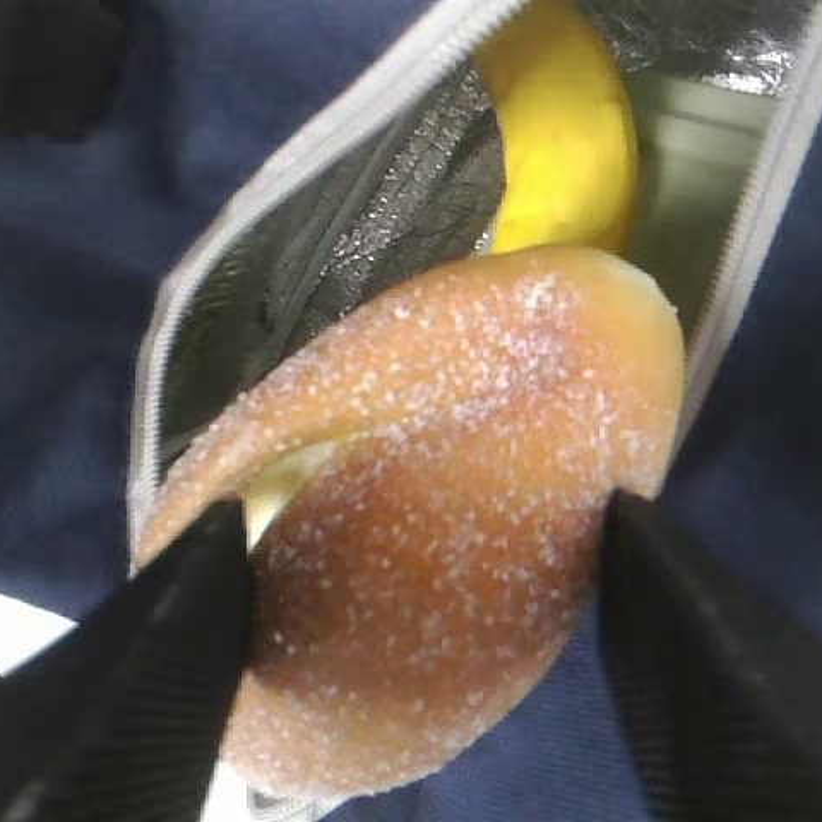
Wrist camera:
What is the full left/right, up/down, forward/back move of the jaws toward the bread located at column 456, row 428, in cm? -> 0.4 centimeters to the right, then 2.1 centimeters up, then 0.0 centimeters forward
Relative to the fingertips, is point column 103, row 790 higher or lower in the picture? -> lower
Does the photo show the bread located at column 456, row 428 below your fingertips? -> no
